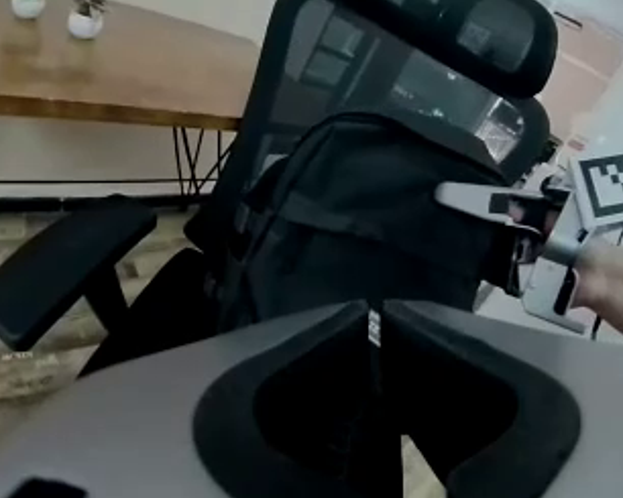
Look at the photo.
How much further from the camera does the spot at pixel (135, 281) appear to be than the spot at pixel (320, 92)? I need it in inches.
23.4 in
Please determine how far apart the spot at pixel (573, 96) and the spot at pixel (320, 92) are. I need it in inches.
126.4 in
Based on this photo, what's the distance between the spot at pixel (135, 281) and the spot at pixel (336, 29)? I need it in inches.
39.7 in
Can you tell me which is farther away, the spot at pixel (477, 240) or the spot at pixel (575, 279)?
the spot at pixel (477, 240)
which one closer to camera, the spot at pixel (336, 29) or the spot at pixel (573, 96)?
the spot at pixel (336, 29)
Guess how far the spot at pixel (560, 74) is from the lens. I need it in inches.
82.2 in
